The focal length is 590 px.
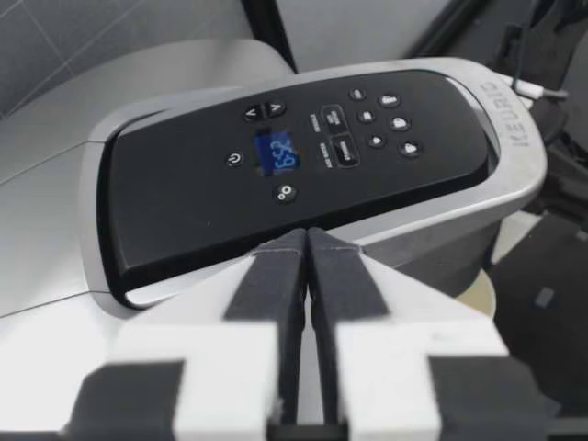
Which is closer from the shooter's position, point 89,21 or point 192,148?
point 192,148

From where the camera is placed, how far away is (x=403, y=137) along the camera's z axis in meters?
0.267

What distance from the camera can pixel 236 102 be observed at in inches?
11.43

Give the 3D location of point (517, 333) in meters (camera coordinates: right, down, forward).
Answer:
(0.179, 0.101, 0.512)

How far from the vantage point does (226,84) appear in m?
0.315

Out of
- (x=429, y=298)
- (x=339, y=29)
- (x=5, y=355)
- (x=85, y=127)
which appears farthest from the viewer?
(x=339, y=29)

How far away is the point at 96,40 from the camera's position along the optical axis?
38.6 centimetres

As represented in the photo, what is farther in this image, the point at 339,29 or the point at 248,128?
the point at 339,29

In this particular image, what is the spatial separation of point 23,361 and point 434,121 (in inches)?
8.11

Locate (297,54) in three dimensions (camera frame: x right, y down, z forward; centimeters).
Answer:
(-1.3, -14.4, 51.7)

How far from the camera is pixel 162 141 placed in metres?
0.286

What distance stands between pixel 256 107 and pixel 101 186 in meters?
0.084

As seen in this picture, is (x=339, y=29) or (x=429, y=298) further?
(x=339, y=29)

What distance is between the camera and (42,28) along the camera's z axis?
0.354 m

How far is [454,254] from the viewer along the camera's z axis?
28.0cm

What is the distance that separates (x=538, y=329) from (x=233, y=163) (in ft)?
1.175

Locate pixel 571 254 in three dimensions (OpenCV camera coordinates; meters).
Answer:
(0.237, 0.034, 0.538)

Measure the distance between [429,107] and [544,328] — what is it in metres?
0.312

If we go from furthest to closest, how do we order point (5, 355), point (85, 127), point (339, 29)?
point (339, 29), point (85, 127), point (5, 355)

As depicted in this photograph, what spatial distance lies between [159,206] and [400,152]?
4.35 inches

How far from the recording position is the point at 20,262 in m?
0.265

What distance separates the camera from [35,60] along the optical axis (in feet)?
1.183

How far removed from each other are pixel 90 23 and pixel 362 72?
0.631 ft
